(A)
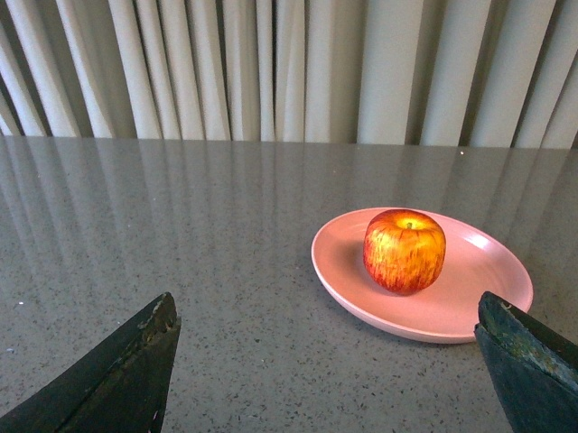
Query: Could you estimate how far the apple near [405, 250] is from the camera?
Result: 290 millimeters
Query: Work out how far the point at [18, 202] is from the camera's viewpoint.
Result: 491 millimeters
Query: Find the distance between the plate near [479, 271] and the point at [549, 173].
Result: 388 millimeters
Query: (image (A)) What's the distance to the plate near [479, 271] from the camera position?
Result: 354 millimeters
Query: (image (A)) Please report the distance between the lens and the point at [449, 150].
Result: 715 millimeters
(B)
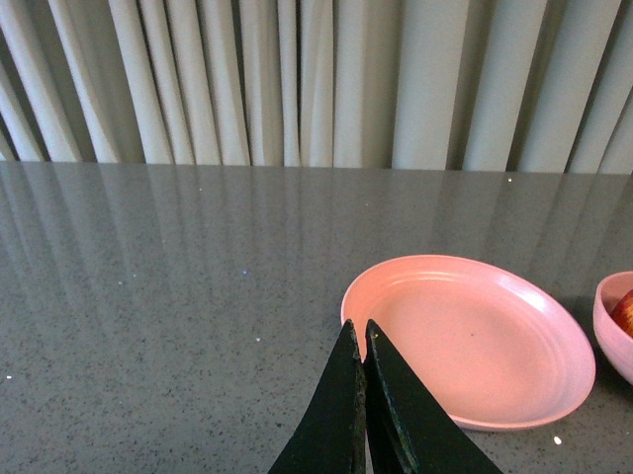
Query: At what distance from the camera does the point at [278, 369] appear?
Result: 316 millimeters
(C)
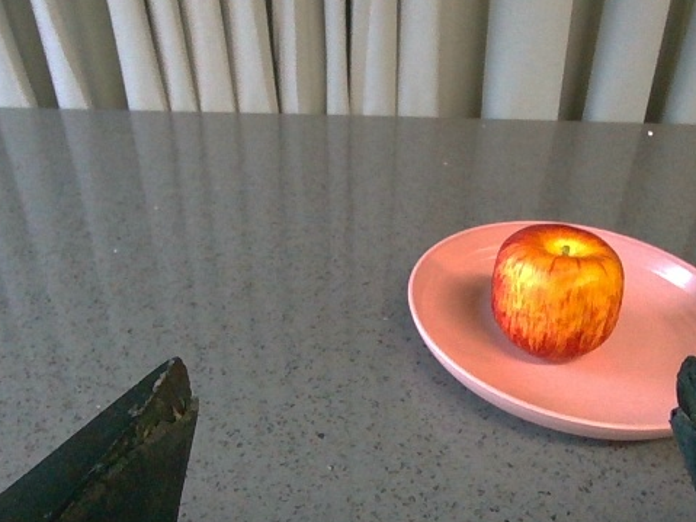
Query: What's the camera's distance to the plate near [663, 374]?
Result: 315 millimeters
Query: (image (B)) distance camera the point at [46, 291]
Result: 400 millimeters
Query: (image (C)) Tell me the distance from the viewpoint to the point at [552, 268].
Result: 290 millimeters
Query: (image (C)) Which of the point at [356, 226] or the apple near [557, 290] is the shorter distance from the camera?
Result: the apple near [557, 290]
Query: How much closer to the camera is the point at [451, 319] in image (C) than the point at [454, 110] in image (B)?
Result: 320 millimeters
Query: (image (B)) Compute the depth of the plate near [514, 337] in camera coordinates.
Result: 343 millimeters
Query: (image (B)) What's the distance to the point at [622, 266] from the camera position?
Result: 457 millimeters
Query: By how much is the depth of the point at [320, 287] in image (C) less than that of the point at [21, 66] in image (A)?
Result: 282 millimeters
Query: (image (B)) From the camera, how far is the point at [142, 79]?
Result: 645 millimeters
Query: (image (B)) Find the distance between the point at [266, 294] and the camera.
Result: 401 millimeters
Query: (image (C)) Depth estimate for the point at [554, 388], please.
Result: 308 millimeters
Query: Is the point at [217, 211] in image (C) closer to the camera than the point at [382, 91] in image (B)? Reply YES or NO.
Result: YES
